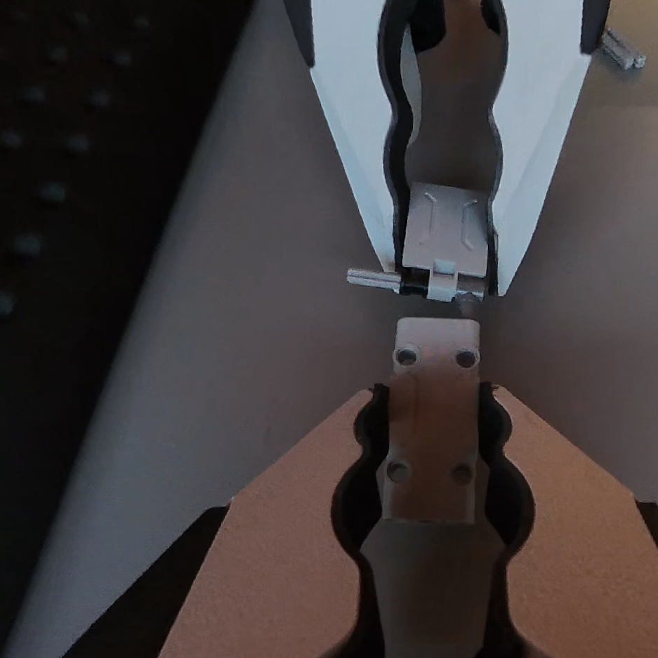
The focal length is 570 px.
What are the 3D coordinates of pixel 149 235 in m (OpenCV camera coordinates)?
(-0.056, -0.027, 0.218)

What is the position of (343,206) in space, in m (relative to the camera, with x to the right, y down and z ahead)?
(0.009, -0.040, 0.217)

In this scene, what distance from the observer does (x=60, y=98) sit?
23.8 cm

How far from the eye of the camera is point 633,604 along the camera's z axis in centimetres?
6.3

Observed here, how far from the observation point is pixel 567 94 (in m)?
0.150

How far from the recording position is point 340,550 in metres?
0.081

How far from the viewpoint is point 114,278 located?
0.203m

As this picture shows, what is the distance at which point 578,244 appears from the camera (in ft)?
0.619

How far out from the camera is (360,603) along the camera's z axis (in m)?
0.071

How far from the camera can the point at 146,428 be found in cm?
18.1

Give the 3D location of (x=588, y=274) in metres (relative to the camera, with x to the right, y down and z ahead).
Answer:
(0.087, -0.017, 0.181)

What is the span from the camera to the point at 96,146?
223mm
